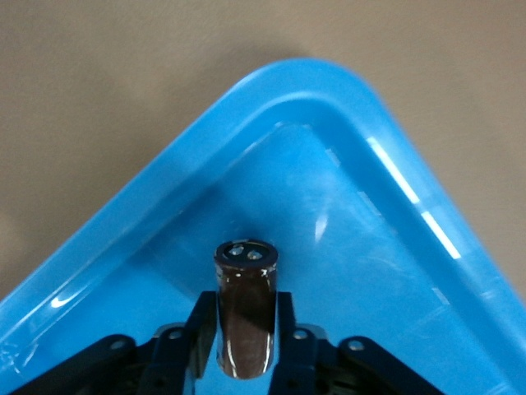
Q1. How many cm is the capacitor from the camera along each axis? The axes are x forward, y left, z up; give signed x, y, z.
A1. (13.6, 0.9, -5.0)

